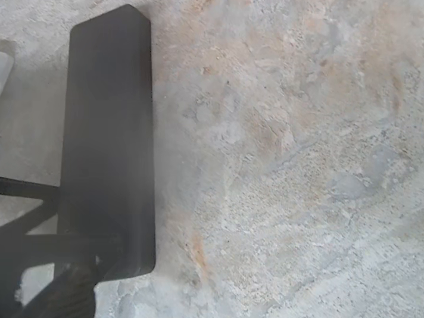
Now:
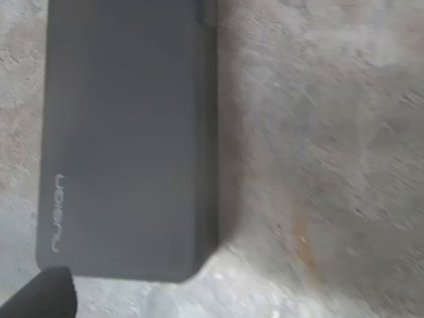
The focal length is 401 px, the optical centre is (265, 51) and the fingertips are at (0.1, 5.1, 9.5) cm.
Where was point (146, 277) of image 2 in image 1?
[120, 277]
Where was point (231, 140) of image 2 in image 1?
[161, 199]
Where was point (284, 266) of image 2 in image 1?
[190, 269]
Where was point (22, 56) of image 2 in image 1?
[53, 170]
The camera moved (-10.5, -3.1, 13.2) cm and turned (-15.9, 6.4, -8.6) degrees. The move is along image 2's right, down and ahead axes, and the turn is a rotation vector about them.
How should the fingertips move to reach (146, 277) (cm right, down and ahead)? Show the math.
In image 1: (120, 277)
Lens distortion: small
Corrected for the turn = (120, 277) rotated by (15.9, -6.4, 8.6) degrees = (62, 130)
Shift in y = 130 − 277 = -147 px
Pixels from centre = 130 − 51 = 79 px
Depth = (focal length × move down − pixels from centre × move ahead) ÷ shift = (401 × (-3.1) − 79 × 13.2) ÷ (-147) = (-1243.1 − 1042.8) ÷ (-147) = -2285.9 ÷ (-147) = 15.6 cm
Right of the camera ≈ -4.6 cm
Down from the camera ≈ 8.2 cm
From the fingertips = (right, down, depth) − fingertips = (-4.6, 8.2, 15.6) − (0.1, 5.1, 9.5) = (-4.7, 3.1, 6.1) cm
Between the fingers? no
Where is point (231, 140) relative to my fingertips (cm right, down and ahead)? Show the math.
In image 1: (161, 199)
Lens distortion: small
Corrected for the turn = (161, 199) rotated by (15.9, -6.4, 8.6) degrees = (106, 65)
Shift in x = 106 − 231 = -125 px
Pixels from centre = 106 − 265 = -159 px
Depth = (focal length × move right − pixels from centre × move ahead) ÷ shift = (401 × (-10.5) − (-159) × 13.2) ÷ (-125) = (-4210.5 − (-2098.8)) ÷ (-125) = -2111.7 ÷ (-125) = 16.9 cm
Right of the camera ≈ -1.4 cm
Down from the camera ≈ 3.5 cm
From the fingertips = (right, down, depth) − fingertips = (-1.4, 3.5, 16.9) − (0.1, 5.1, 9.5) = (-1.5, -1.6, 7.4) cm
Between the fingers? no
